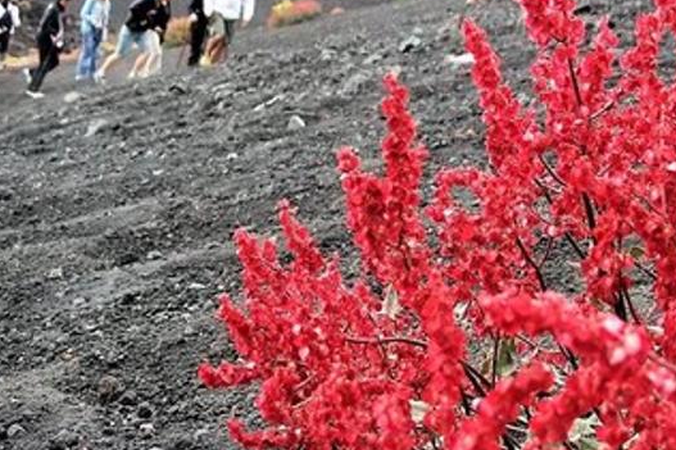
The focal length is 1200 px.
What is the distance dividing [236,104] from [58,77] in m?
13.8

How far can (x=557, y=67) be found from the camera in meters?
1.90

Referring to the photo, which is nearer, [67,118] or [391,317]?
[391,317]

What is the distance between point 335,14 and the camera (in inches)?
988

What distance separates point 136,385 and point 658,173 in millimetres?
2314

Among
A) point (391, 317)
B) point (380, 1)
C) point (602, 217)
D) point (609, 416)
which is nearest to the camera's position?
point (609, 416)

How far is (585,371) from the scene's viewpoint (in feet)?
3.53

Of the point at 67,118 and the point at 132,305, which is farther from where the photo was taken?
the point at 67,118

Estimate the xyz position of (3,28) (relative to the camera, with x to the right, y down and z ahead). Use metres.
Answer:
(-5.56, -3.26, 19.86)

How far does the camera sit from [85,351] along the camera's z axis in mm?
3986

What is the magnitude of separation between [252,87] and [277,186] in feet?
10.8

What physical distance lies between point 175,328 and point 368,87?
3.72 metres

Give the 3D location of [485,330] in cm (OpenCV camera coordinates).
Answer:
(24, 17, 193)

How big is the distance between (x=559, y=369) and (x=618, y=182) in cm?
62

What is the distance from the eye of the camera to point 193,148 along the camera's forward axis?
22.8ft

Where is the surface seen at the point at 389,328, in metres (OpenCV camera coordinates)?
(0.09, 0.18, 2.04)

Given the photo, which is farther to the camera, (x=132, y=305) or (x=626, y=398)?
(x=132, y=305)

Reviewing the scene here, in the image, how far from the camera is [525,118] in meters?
2.05

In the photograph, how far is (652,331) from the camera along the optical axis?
2033 millimetres

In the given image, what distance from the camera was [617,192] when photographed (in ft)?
5.44

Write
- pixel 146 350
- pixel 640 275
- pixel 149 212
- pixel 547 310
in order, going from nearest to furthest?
1. pixel 547 310
2. pixel 640 275
3. pixel 146 350
4. pixel 149 212

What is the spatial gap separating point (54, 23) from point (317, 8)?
38.9 feet

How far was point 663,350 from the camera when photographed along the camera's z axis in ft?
5.41
